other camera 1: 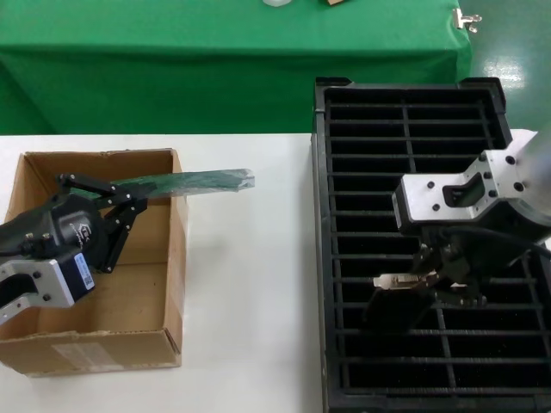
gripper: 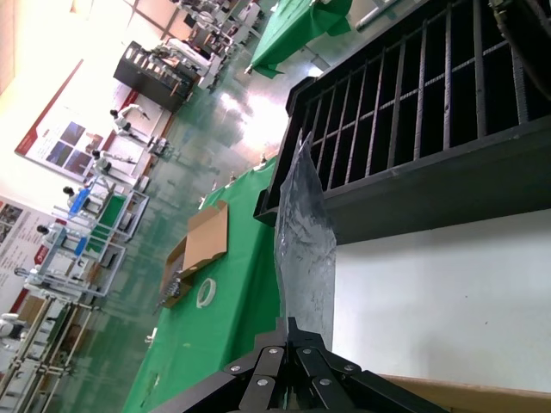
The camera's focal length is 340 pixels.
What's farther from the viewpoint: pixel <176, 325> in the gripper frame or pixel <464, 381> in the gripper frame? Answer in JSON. {"value": "pixel <176, 325> in the gripper frame"}
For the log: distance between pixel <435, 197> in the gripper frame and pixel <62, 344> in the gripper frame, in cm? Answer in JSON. {"value_cm": 680.3}
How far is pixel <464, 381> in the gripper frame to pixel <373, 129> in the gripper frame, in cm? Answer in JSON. {"value_cm": 34.6}
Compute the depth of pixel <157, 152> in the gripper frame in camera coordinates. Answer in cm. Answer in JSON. {"value_cm": 721.8}
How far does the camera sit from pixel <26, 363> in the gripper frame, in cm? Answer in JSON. {"value_cm": 528.1}
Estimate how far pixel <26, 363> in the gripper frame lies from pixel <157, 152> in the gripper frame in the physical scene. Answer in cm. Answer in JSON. {"value_cm": 435.4}
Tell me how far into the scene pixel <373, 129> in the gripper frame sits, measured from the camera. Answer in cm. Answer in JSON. {"value_cm": 50.5}
